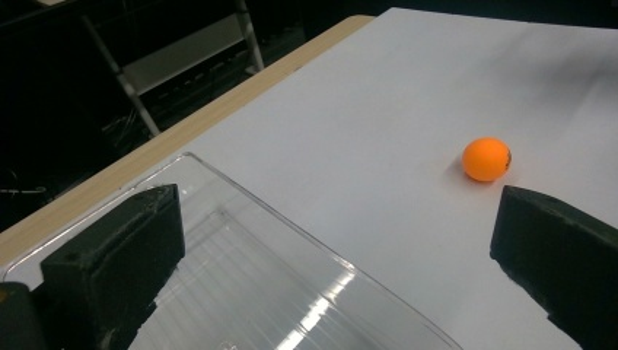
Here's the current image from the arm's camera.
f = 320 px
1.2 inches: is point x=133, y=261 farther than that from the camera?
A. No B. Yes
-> B
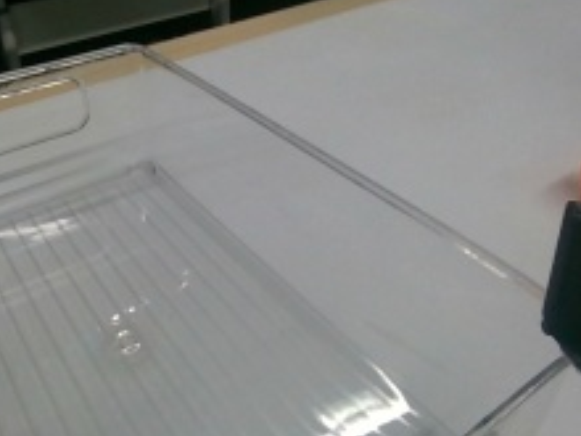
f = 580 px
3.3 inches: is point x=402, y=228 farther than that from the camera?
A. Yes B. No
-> A
